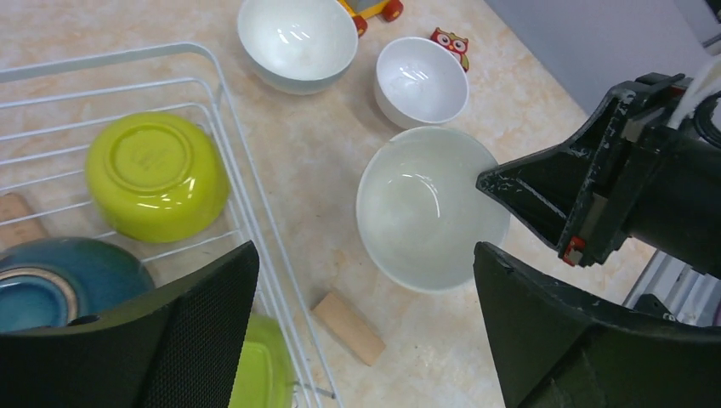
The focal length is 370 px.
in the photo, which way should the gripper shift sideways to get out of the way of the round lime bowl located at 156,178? right
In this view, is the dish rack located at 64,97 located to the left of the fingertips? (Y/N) Y
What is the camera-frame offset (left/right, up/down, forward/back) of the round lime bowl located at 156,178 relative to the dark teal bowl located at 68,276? 2.8 centimetres right, 6.5 centimetres up, 5.0 centimetres forward
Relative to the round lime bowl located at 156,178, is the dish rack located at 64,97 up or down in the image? up
